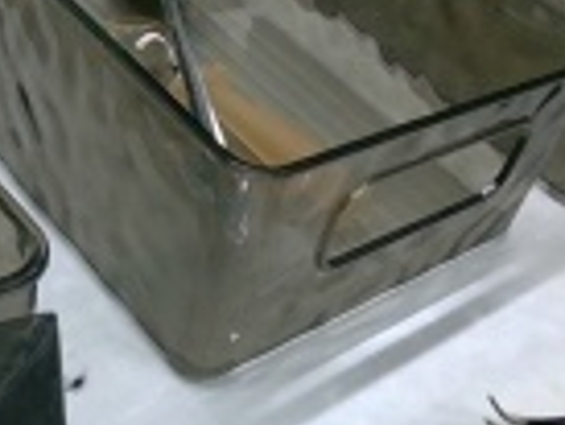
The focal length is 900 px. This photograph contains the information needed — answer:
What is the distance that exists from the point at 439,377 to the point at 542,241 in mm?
89

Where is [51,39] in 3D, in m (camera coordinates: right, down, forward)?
(-0.061, -0.045, 0.243)

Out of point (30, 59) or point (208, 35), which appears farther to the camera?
point (208, 35)

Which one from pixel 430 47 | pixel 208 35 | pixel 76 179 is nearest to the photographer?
pixel 76 179

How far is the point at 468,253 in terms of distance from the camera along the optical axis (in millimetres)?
317

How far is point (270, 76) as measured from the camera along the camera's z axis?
1.212 ft

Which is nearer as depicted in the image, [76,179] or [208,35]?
[76,179]

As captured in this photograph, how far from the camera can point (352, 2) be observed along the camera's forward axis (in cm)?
36.5

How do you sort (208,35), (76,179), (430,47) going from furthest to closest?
(208,35) > (430,47) > (76,179)

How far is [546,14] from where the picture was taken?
0.976ft

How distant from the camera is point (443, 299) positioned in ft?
0.973

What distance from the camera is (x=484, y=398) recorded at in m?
0.267

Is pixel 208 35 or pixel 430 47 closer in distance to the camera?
pixel 430 47

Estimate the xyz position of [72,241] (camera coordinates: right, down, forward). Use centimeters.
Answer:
(-6.3, 0.9, 27.0)

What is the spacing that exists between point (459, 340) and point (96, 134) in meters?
0.129

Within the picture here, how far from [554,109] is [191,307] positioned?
0.131m

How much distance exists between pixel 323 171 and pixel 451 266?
115 mm

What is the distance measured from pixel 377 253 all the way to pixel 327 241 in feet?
0.100

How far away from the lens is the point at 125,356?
24.8cm

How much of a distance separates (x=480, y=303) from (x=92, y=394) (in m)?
0.134

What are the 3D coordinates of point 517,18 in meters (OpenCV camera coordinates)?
(0.079, -0.064, 0.306)

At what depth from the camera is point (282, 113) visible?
35.0cm

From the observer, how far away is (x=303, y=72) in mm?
377
